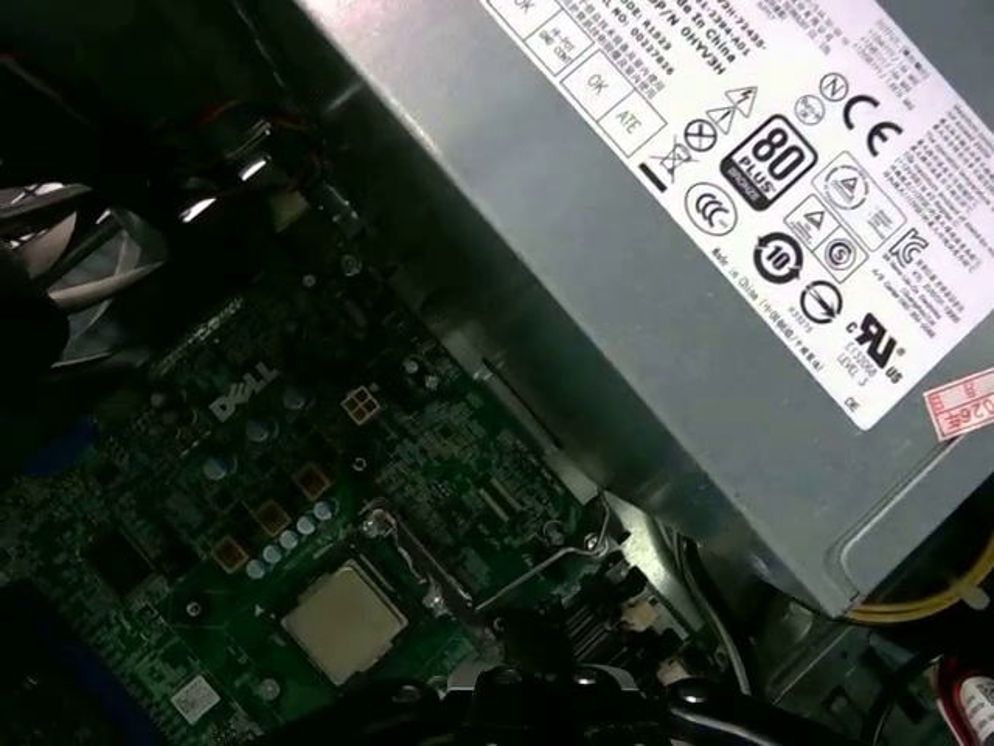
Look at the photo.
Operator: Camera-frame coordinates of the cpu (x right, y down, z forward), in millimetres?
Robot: (-52, 82, 208)
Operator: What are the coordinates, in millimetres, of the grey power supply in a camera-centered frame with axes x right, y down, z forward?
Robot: (27, -24, 82)
